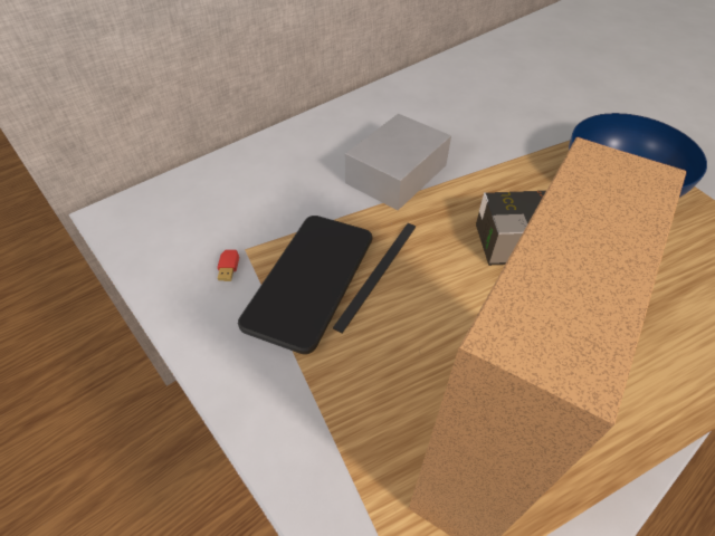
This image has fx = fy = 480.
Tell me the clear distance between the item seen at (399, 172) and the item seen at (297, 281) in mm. 46
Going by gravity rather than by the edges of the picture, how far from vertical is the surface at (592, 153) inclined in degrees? 90
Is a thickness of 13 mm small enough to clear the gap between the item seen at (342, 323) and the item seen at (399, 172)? yes
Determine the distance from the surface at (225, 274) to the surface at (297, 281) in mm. 67
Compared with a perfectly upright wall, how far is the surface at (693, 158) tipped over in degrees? 10
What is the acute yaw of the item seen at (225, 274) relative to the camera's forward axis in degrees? 0
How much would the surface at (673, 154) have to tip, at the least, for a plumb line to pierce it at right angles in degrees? 64
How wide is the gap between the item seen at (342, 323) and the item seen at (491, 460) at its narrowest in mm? 109
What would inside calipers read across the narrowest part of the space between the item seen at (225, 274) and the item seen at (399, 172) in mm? 143
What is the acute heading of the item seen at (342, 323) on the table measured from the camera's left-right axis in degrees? 60
